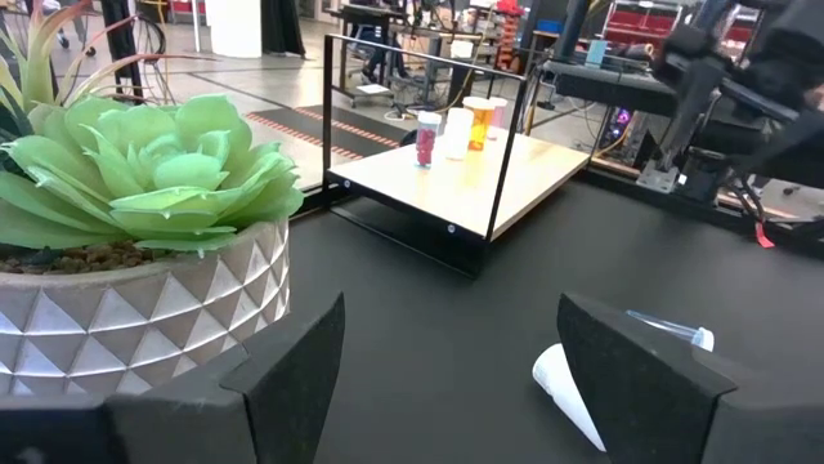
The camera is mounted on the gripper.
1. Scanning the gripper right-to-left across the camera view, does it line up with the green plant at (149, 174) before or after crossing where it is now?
after
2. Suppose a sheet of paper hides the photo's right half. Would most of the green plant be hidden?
no
